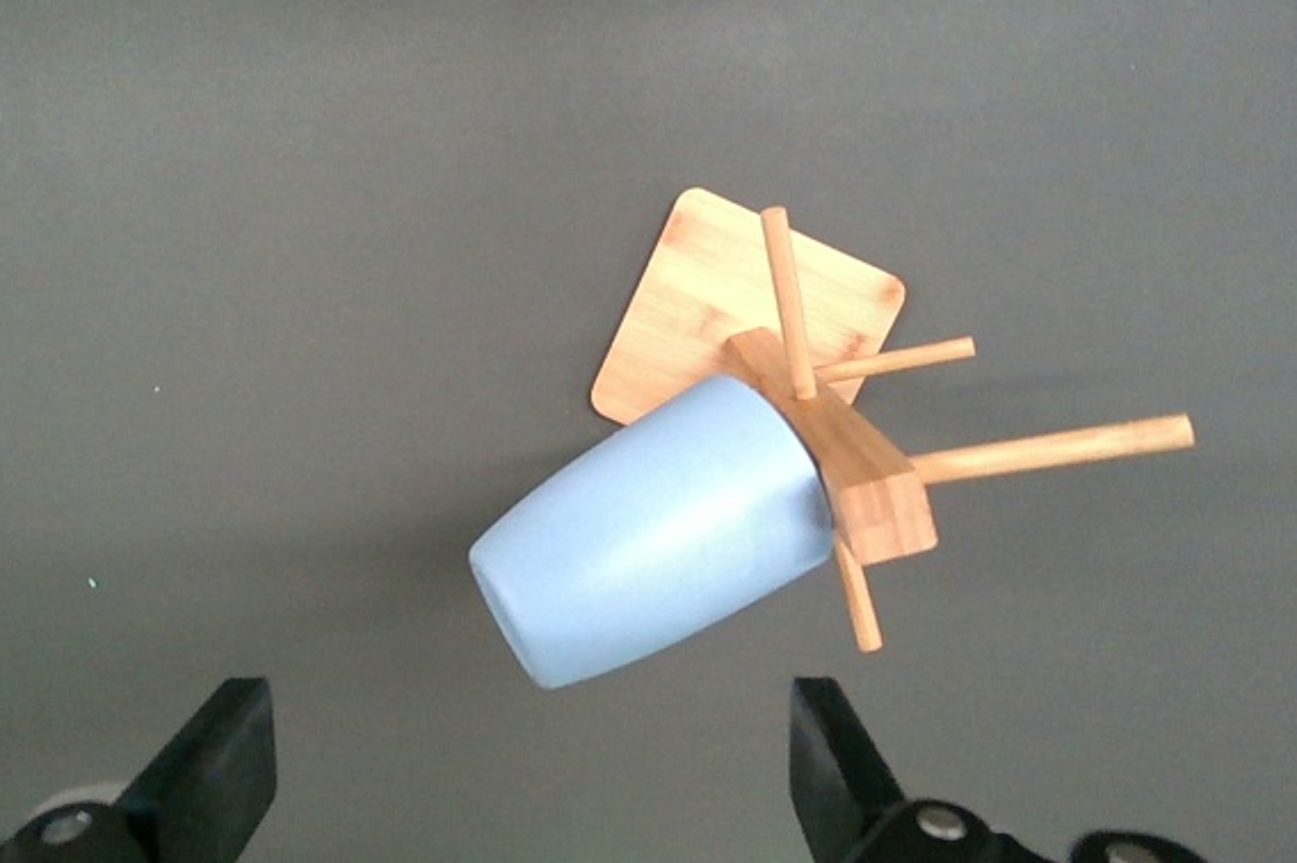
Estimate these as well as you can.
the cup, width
6.7cm.

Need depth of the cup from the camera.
27.4cm.

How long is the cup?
11.1cm.

